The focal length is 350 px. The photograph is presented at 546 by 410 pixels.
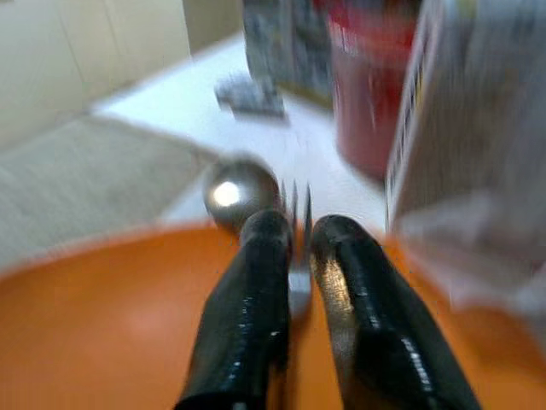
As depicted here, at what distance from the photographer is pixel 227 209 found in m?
0.188

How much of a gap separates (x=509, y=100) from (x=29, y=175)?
0.920 feet

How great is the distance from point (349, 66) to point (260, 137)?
105 millimetres

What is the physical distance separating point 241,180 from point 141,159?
0.313 feet

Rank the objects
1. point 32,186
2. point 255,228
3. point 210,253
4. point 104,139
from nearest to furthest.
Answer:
1. point 255,228
2. point 210,253
3. point 32,186
4. point 104,139

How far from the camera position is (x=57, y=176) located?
241 mm

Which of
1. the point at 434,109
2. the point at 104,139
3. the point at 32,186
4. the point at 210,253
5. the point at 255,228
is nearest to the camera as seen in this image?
the point at 255,228

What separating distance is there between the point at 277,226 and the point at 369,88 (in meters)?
0.121

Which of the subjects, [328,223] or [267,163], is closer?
[328,223]

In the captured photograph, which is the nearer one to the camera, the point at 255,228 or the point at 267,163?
the point at 255,228

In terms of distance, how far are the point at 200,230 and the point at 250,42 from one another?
0.220 m

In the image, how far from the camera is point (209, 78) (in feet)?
1.217

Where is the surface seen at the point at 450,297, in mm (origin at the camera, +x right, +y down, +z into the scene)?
(66, 35, 126)

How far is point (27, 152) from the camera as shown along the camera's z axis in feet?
0.875

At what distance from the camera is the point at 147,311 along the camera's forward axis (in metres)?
0.150

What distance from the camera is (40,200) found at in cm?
22.1

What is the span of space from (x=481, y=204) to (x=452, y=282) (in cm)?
3.0

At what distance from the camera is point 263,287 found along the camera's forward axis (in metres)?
0.067

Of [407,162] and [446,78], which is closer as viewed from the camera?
[446,78]

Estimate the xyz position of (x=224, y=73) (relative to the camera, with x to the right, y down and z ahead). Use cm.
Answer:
(-5.1, -14.1, 38.1)

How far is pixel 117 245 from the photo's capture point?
6.56 inches

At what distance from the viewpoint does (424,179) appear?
134 millimetres

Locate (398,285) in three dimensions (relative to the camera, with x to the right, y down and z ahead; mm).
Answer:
(25, 17, 68)
